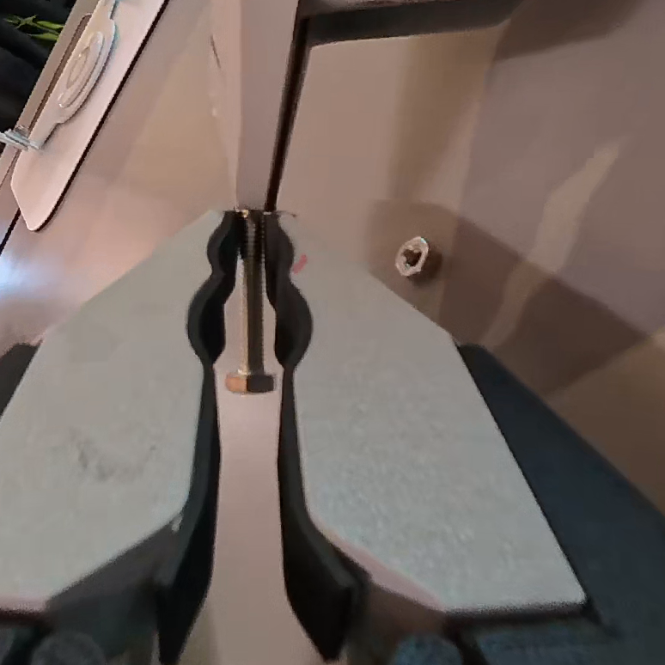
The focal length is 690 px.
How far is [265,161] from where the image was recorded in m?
0.129

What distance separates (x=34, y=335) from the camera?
0.387m

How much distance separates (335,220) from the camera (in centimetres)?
21.8

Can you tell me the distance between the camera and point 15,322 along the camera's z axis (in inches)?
16.65

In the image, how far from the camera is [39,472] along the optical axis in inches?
2.95

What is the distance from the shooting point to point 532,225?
16.5 centimetres

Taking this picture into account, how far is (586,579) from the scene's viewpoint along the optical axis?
0.072 metres

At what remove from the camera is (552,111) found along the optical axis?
17.1 centimetres

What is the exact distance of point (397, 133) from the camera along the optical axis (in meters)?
0.210
